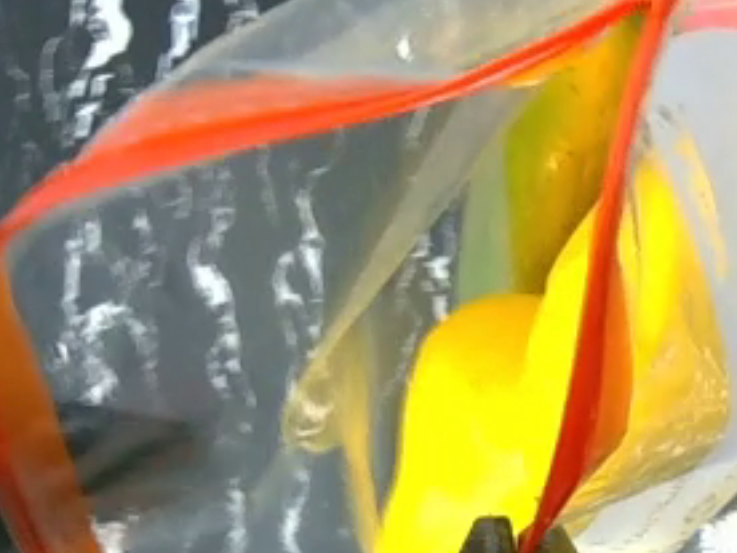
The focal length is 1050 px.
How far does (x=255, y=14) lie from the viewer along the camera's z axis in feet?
1.55

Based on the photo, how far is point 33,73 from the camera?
0.58 m

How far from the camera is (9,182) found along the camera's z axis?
59.1 centimetres

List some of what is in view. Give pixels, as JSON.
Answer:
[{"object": "red-orange zipper", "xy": [204, 121]}]

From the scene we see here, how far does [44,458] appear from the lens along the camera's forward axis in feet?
0.60
